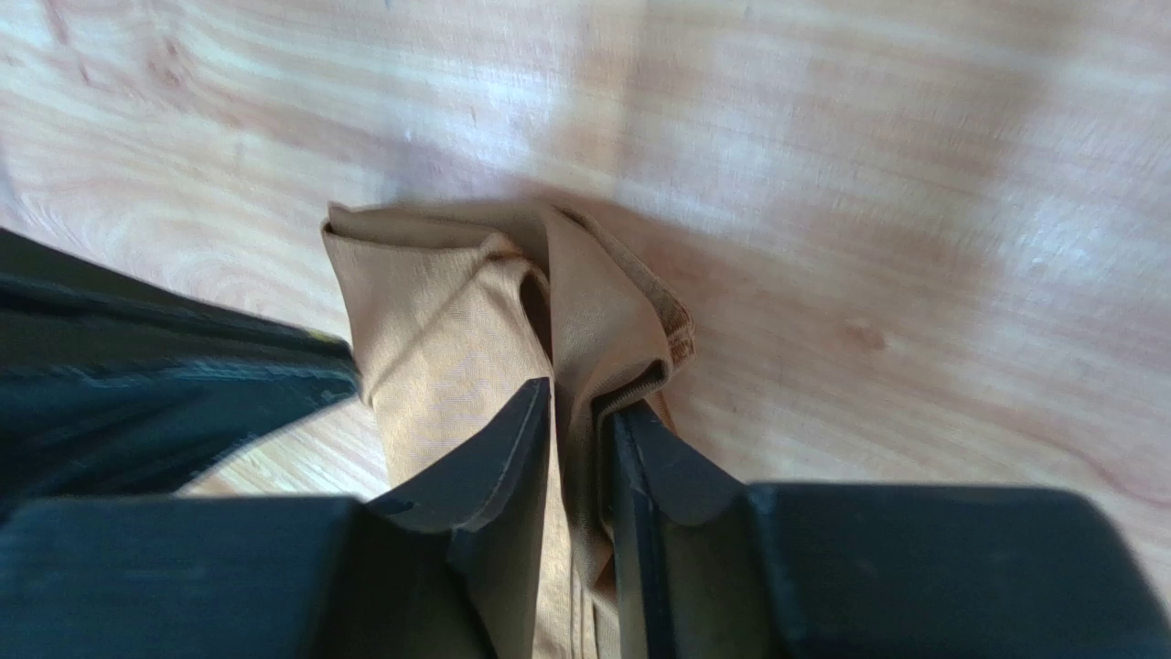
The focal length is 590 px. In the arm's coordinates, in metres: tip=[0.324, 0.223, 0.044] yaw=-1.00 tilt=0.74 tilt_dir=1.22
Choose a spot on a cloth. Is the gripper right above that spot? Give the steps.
Cloth: at (498, 294)
Going straight down, the gripper lands at: (625, 358)
Error right in the picture ≈ -0.033 m
Error up in the picture ≈ 0.020 m
Picture right, in the arm's axes = (cos(yaw), sin(yaw)) = (cos(-1.00), sin(-1.00)) = (0.540, -0.841)
Picture up, in the arm's axes = (-sin(yaw), cos(yaw)) = (0.841, 0.540)
Move = error right × picture right + error up × picture up = -0.033 × (0.540, -0.841) + 0.020 × (0.841, 0.540) = (-0.001, 0.039) m
Target = tip + move = (0.324, 0.223) + (-0.001, 0.039) = (0.323, 0.262) m
Distance to move = √((-0.001)² + 0.039²) = 0.039 m
Lined up (within 0.02 m)? 0.039 ≥ 0.02, so no
